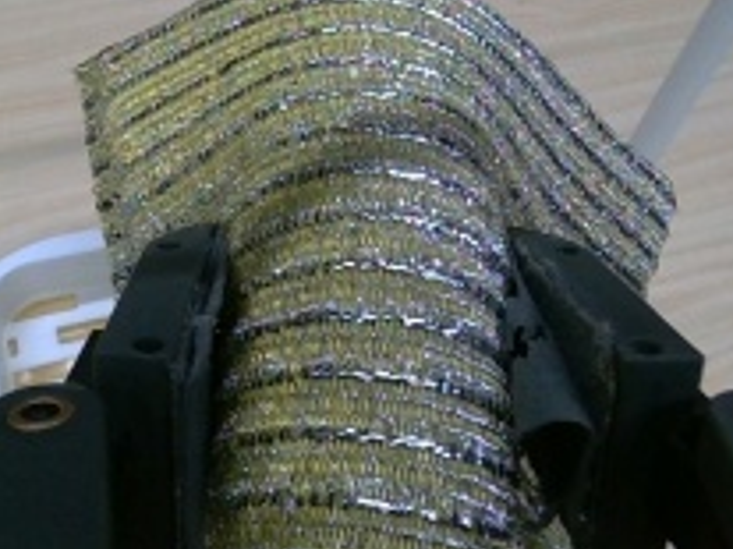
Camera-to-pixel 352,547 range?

2.9in

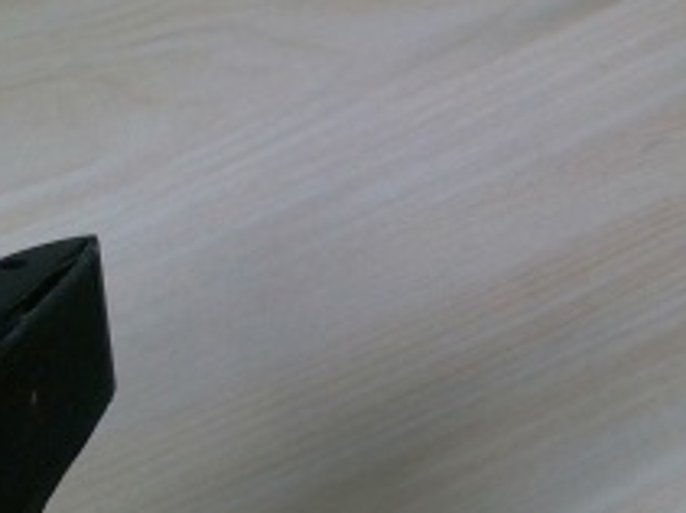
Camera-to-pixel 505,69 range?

7.5in

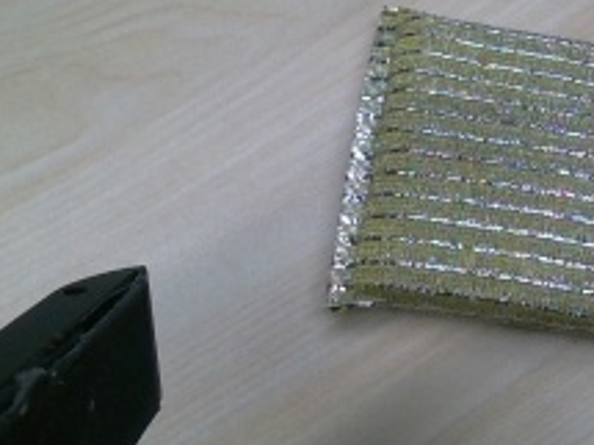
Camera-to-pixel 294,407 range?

6.0in

